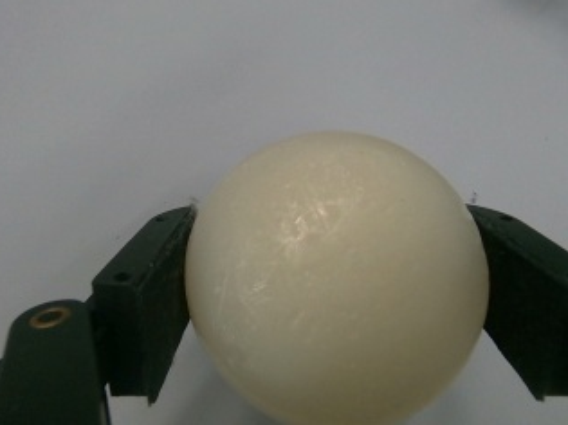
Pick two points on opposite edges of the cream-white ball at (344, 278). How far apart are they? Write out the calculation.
Real size ≈ 6.1 cm
Edge pixels: (186, 278), (487, 278)
Size in the image = 487 - 186 = 301 px
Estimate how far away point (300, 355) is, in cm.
6.9
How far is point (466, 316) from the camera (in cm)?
7.5
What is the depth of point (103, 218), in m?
0.143
